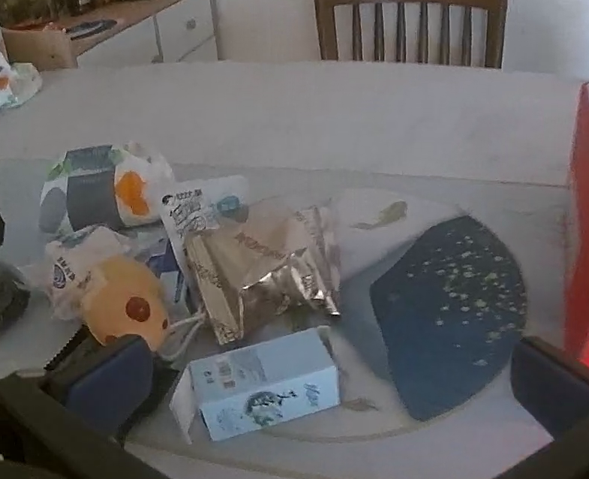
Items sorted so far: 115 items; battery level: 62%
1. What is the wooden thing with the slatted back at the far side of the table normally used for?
It is a chair, which is normally used for sitting on.
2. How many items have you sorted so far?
I have sorted 115 items so far.
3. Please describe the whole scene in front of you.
I am looking across a pale table with a cluster of small packages on it, including a shiny foil packet and a light blue box. A dark blue shape with light speckles lies to the right of them, and something red stands at the right edge. Behind the table are a wooden chair and some white cabinets with a wooden top.
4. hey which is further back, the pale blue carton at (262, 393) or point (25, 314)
point (25, 314)
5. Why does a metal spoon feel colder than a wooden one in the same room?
Metal conducts heat away from your hand faster than wood does, so it feels colder.
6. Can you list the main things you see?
I can see a shiny foil packet, a light blue box, a round orange item with a reddish-brown spot, some printed plastic packaging, a dark blue patterned area on the table and a wooden chair.
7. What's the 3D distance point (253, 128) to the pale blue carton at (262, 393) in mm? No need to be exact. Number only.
373
